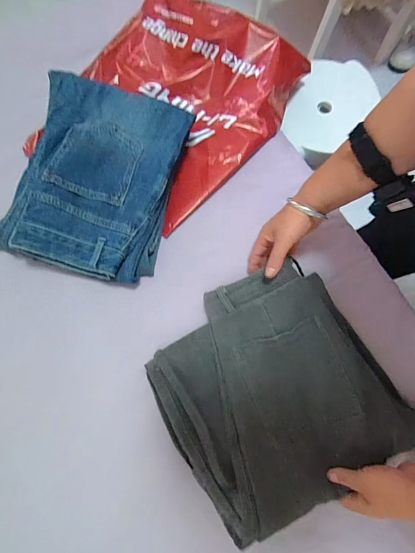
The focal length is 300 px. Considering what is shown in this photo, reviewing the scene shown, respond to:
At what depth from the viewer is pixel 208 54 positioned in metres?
0.589

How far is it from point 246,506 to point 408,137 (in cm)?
48.7

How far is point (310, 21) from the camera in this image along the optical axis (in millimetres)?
1362

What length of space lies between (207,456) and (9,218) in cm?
47.4

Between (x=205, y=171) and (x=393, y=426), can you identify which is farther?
(x=205, y=171)

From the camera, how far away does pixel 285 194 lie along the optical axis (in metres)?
0.612

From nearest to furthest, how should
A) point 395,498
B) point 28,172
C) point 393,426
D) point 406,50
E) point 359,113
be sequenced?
point 395,498, point 393,426, point 28,172, point 359,113, point 406,50

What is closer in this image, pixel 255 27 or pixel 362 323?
pixel 362 323

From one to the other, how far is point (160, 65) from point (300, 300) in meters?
0.547

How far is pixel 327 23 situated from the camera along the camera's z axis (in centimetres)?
92.2

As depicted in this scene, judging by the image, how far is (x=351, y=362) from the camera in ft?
1.534

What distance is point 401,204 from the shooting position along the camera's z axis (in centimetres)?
36.4

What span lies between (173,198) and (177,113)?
14.7 centimetres

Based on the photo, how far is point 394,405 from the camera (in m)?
0.448

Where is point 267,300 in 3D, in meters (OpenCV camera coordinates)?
(0.094, 0.037, 0.478)

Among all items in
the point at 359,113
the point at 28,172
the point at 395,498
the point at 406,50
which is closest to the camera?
the point at 395,498

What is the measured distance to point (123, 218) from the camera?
0.488 metres

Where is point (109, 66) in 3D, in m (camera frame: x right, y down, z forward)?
(-0.197, -0.420, 0.606)

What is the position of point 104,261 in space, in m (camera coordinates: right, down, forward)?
(-0.163, -0.024, 0.476)

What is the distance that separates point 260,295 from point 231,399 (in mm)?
164

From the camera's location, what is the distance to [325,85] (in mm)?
669

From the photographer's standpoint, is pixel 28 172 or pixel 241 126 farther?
pixel 241 126

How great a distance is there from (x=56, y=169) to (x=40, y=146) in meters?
0.045
